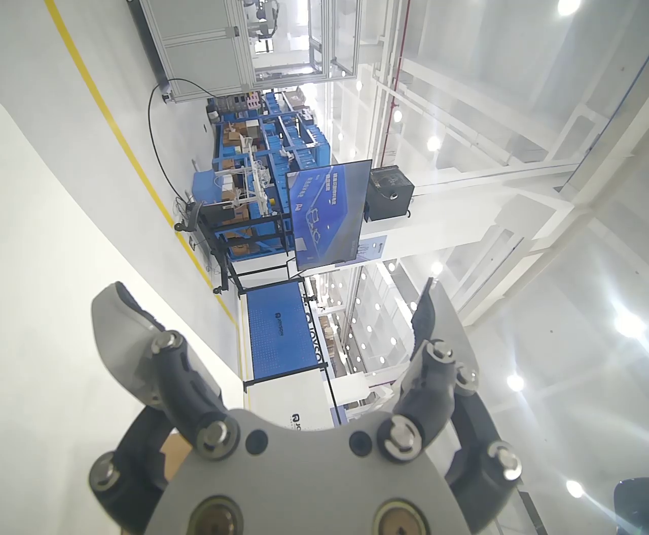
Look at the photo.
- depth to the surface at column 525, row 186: 3865 mm
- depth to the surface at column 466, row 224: 3928 mm
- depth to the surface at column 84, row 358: 265 mm
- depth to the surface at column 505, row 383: 4559 mm
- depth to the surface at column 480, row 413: 75 mm
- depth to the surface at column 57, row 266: 252 mm
